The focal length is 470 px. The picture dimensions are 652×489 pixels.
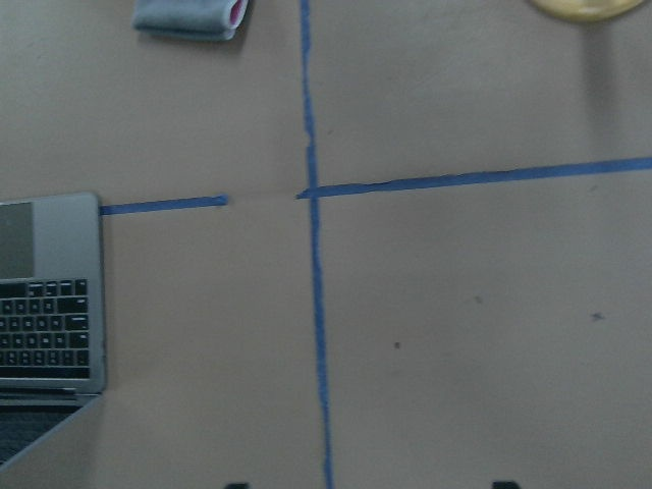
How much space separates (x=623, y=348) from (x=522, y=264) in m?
0.10

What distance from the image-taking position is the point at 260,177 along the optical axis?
46.9 centimetres

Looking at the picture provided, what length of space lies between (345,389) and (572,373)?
192mm

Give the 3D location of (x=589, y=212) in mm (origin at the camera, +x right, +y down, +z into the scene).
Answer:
(218, -25, 391)

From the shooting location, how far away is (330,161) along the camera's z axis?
451 mm

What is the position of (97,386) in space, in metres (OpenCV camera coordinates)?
(-0.240, 0.150, 0.492)

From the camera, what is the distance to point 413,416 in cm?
41.8

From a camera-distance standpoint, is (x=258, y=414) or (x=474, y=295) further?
(x=258, y=414)

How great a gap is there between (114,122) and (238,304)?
0.25 metres

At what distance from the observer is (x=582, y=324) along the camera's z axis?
388 mm

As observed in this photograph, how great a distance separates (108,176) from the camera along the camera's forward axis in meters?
0.51

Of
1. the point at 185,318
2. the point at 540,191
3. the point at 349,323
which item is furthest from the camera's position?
the point at 185,318

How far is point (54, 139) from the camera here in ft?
1.75

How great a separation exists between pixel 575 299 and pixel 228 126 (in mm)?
359

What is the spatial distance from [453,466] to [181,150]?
0.40 m

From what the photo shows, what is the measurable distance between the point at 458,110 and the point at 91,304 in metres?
0.42

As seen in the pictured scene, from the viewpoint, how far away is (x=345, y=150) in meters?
0.45

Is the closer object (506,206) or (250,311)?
(506,206)

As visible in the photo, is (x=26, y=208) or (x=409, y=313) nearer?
(x=409, y=313)

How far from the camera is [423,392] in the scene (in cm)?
41.7

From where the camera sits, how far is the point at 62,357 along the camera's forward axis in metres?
0.51

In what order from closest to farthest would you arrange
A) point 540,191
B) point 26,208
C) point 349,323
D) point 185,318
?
point 540,191
point 349,323
point 185,318
point 26,208

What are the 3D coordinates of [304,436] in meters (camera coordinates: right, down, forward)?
(-0.022, 0.182, 0.442)
